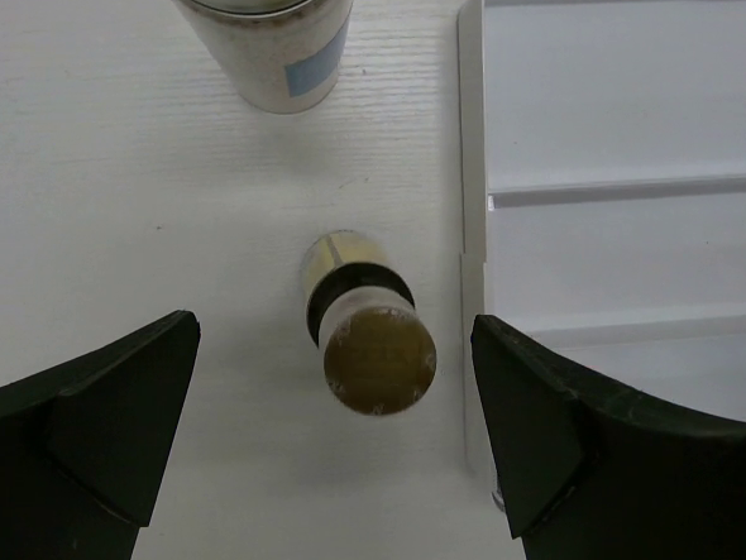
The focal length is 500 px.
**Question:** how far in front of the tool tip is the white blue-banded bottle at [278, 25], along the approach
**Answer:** 4.9 cm

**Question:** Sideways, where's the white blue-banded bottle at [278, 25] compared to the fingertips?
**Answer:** 1.4 cm to the left

